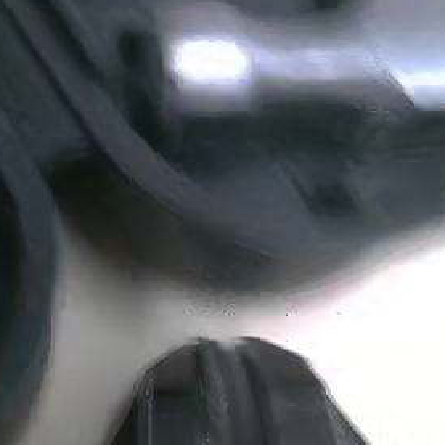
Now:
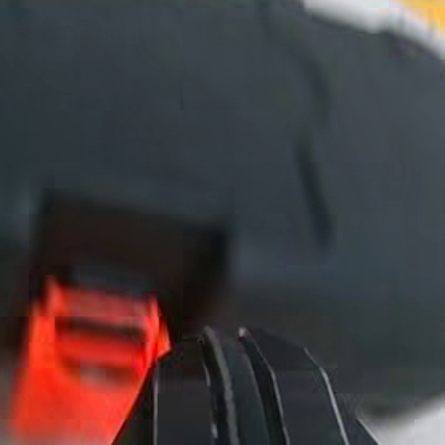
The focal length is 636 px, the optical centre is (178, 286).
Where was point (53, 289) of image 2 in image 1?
moved
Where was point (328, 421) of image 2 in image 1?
on the gripper
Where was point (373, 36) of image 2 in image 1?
out of view
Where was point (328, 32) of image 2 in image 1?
out of view
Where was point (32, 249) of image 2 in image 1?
moved
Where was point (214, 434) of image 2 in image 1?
on the gripper
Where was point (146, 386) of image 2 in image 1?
on the gripper
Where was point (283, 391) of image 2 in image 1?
on the gripper
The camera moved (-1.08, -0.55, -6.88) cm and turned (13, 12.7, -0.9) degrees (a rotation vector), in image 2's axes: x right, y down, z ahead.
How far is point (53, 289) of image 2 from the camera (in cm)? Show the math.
Match in image 1: it moved, so can't triangulate
Depth ≈ 13.0 cm
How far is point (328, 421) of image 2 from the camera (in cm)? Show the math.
Match in image 1: it moves with the camera, so can't triangulate
Depth ≈ 6.7 cm
